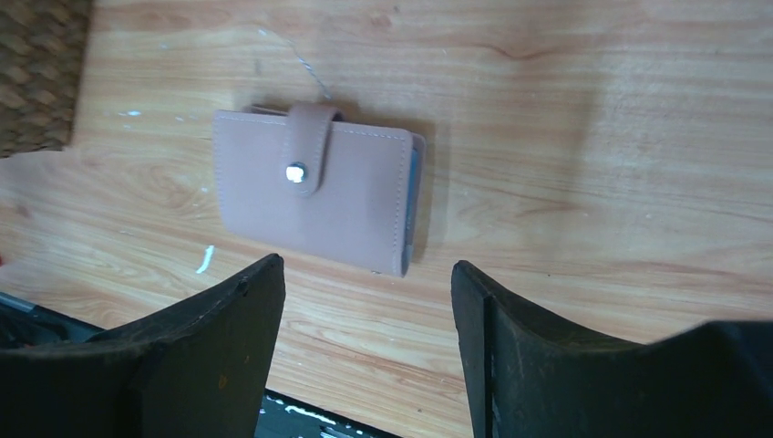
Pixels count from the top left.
The actual length of the brown wallet at [317, 175] is close to 4.4 inches.
The z-distance from the camera to the brown wallet at [317, 175] is 7.3 inches.
The span of the brown wallet at [317, 175] from edge to edge is 3.0 inches.
